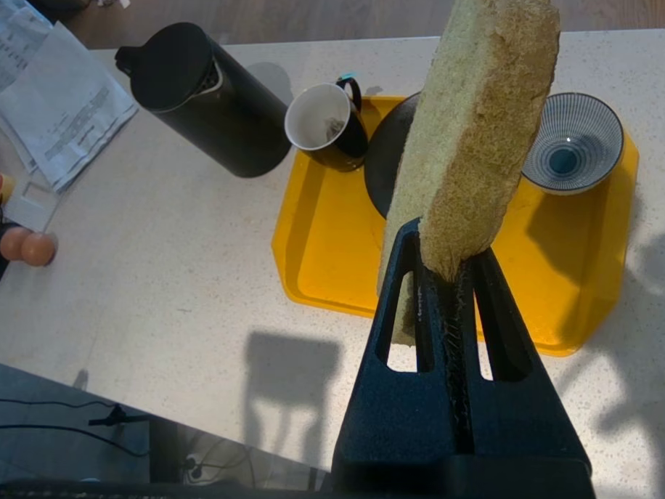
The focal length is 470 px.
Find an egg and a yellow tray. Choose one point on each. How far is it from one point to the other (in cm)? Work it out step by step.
Egg: pixel (15, 235), depth: about 80.4 cm
Yellow tray: pixel (560, 242), depth: about 54.1 cm
Gap across the image: about 85.0 cm
Depth gap = 80.4 - 54.1 = 26.3 cm
Straight-line distance = sqrt(gap across the image^2 + depth gap^2) = sqrt(85.0^2 + 26.3^2) = 89.0 cm
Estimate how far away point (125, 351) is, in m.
0.709
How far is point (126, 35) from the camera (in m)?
2.149
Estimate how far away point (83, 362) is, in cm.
73.1
